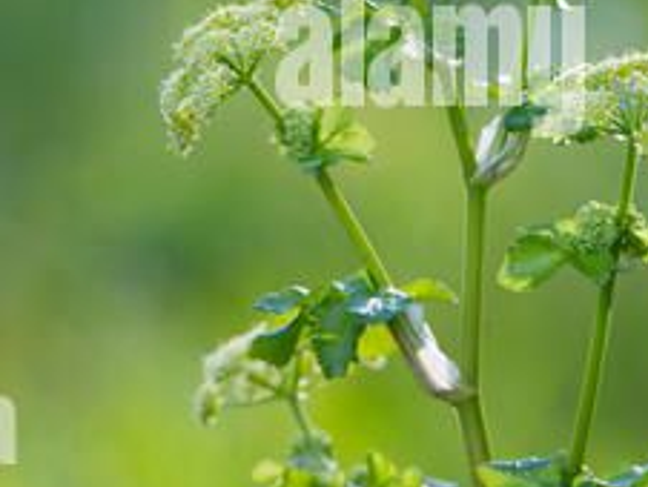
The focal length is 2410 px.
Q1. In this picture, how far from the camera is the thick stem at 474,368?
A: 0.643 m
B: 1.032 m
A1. A

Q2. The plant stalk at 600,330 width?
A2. 0.004 m

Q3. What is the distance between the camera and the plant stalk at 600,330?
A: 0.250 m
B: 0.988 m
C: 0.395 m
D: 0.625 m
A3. D

